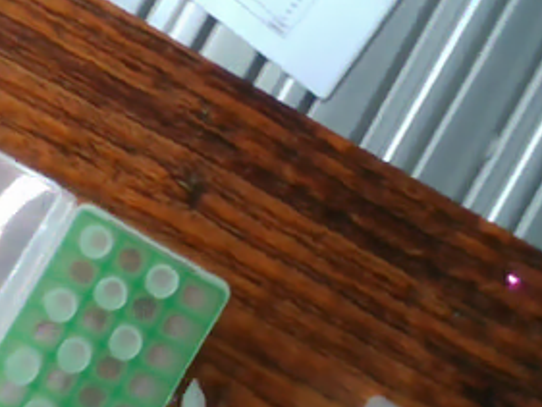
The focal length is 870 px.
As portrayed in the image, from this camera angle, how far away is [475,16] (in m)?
0.59

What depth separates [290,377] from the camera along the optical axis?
567mm

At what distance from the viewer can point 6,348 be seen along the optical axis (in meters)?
0.40

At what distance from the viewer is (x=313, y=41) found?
1.862 feet

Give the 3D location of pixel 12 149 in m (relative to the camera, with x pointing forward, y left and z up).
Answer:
(0.540, 0.163, 0.034)

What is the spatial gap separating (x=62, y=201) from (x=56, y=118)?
13.4 cm

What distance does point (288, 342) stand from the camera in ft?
1.86

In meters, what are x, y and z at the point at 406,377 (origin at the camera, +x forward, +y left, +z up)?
(0.579, -0.088, -0.114)

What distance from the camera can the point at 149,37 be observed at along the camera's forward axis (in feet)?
1.81

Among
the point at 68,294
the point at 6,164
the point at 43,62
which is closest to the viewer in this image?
the point at 68,294

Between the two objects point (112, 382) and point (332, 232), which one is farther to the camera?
point (332, 232)

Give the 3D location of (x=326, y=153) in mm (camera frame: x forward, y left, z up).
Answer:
(571, -36, 33)

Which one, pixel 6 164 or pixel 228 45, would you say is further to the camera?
pixel 228 45

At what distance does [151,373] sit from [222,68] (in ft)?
0.73

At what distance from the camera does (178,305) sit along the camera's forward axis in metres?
0.42

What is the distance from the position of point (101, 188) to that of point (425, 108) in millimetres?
218

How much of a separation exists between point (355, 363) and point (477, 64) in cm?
21.2

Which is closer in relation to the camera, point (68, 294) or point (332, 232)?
point (68, 294)

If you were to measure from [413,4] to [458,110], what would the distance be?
7.5 centimetres

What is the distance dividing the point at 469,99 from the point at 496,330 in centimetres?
15.4

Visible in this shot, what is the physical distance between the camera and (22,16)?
1.768 ft

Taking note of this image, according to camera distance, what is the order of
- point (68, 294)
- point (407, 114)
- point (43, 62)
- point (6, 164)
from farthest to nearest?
point (407, 114) > point (43, 62) > point (6, 164) > point (68, 294)

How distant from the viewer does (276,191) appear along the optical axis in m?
0.57
